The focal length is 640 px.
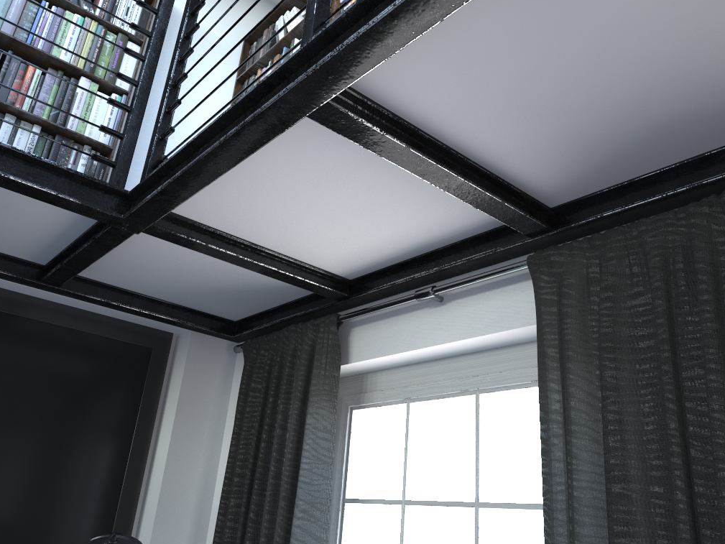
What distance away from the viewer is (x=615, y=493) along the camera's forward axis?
136 cm

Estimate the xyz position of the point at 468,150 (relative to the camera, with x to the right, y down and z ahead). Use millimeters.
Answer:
(261, -298, 1548)

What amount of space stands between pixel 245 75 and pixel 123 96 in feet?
2.88

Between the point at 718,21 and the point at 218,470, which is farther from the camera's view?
the point at 218,470

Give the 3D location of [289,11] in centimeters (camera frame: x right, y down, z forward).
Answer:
(-39, -139, 335)

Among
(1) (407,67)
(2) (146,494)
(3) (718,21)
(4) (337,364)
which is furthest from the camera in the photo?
(2) (146,494)

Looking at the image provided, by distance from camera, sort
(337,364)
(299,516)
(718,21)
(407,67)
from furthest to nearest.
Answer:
1. (337,364)
2. (299,516)
3. (407,67)
4. (718,21)

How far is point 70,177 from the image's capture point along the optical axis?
1.84 metres

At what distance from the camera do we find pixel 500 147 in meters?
1.53

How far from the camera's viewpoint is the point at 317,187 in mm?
1779

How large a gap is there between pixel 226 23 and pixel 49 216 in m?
1.92

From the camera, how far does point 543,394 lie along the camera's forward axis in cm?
162

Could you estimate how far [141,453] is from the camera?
282 centimetres

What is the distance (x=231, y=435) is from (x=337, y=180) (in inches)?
64.2

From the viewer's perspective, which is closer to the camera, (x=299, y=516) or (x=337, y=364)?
(x=299, y=516)

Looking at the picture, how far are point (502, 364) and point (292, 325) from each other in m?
0.94

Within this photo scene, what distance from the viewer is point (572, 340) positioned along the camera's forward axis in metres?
1.56

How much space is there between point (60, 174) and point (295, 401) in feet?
3.70

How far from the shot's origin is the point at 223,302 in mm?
2800

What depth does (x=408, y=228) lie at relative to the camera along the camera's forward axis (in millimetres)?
1977

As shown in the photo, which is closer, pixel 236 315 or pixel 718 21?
pixel 718 21

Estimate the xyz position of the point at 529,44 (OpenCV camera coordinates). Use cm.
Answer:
(32, -43, 120)

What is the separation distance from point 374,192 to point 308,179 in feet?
0.62
